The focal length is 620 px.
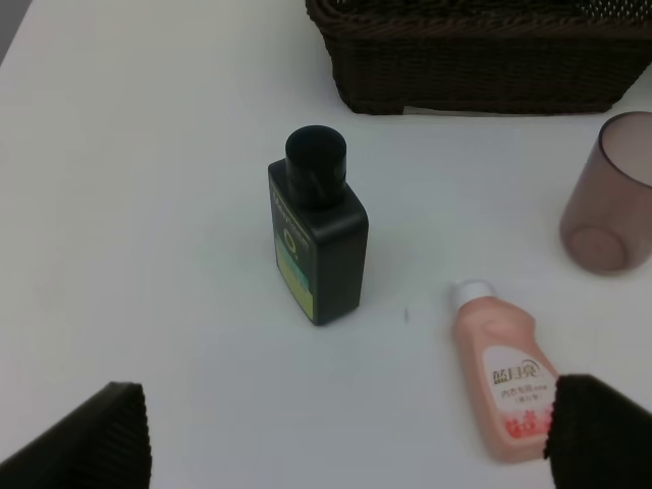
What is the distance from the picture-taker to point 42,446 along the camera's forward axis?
86 millimetres

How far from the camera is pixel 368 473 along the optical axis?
367 mm

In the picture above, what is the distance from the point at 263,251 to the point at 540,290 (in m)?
0.20

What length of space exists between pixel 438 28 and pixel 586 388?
397 millimetres

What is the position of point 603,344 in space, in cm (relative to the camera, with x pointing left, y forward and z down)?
(-18.7, 42.0, 6.9)

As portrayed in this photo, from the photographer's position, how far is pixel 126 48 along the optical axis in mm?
595

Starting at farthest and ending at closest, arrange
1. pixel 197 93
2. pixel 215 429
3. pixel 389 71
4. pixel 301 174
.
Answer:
pixel 197 93 > pixel 389 71 > pixel 215 429 > pixel 301 174

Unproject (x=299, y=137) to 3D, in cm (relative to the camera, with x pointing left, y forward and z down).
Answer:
(1.4, 33.2, -5.7)

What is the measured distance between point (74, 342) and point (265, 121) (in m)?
0.24

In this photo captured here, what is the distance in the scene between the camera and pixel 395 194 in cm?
49.6

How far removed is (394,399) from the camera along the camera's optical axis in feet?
1.29

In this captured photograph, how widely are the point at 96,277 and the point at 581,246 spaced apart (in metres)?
0.34

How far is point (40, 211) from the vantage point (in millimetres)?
477

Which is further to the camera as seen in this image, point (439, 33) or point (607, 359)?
point (439, 33)

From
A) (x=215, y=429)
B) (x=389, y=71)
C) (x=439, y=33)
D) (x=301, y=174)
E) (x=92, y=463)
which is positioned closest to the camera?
(x=92, y=463)

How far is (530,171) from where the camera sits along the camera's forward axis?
0.51 metres

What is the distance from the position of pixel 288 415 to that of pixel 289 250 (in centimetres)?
10.3

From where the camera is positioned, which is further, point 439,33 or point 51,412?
point 439,33

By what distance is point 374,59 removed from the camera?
487mm

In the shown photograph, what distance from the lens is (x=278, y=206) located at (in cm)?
37.4

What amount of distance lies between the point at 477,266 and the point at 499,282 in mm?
20

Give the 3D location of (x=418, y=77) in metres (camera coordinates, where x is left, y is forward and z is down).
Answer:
(-0.076, 0.508, -0.134)

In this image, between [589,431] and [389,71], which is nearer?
[589,431]
